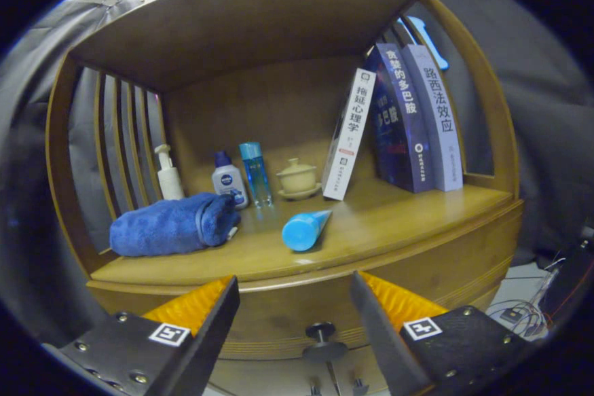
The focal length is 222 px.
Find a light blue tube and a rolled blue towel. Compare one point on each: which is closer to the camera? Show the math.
Light blue tube: pixel (304, 229), depth ≈ 18.7 cm
Rolled blue towel: pixel (171, 225), depth ≈ 22.6 cm
Compare the depths: 18.7 < 22.6
Closer to the camera: light blue tube
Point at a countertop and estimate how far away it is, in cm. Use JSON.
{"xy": [385, 225], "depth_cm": 21.2}
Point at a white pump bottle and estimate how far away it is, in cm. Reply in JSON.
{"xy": [169, 173], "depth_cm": 40.1}
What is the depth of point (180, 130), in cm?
47.5
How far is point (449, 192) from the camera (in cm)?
25.0
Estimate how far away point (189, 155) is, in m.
0.49
